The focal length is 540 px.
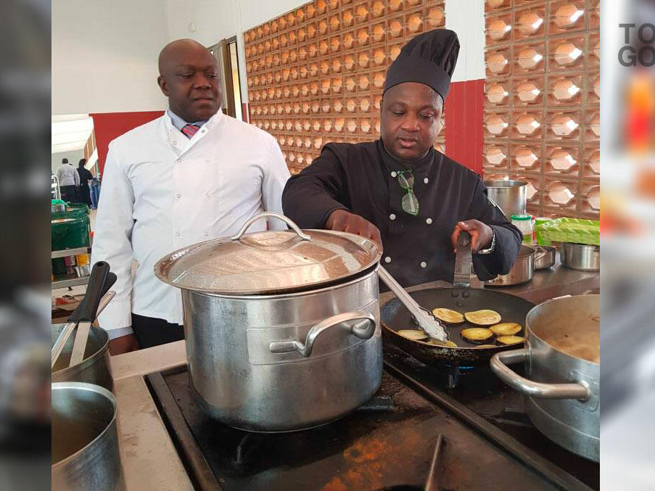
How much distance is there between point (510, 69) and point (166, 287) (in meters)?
2.16

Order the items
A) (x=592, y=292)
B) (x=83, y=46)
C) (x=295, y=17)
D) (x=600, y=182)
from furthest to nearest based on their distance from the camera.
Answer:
1. (x=83, y=46)
2. (x=295, y=17)
3. (x=592, y=292)
4. (x=600, y=182)

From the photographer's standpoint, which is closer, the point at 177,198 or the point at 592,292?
the point at 592,292

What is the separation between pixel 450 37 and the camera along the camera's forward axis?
1.88 m

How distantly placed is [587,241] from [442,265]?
58 centimetres

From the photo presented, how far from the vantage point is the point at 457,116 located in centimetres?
337

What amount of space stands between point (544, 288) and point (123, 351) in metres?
1.56

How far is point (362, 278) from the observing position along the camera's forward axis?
0.84 meters

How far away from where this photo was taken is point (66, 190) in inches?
220

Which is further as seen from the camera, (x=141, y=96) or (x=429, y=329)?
(x=141, y=96)

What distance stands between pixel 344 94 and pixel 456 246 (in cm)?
322

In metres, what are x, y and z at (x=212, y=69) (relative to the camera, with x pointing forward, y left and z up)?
(2.15, 0.45, 0.70)

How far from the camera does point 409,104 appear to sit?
1785 millimetres

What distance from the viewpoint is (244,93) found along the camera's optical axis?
653 cm

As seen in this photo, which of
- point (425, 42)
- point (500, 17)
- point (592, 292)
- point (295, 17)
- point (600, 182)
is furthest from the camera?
point (295, 17)

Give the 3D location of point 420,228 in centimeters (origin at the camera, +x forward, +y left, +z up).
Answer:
(192, -33, 6)

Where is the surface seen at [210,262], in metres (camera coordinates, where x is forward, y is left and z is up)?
(0.86, 0.19, -0.03)

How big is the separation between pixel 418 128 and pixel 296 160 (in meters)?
3.62

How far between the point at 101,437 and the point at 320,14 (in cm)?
455

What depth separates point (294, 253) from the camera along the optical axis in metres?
0.88

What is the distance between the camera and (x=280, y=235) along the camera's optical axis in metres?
0.98

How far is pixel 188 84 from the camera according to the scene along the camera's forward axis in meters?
2.11
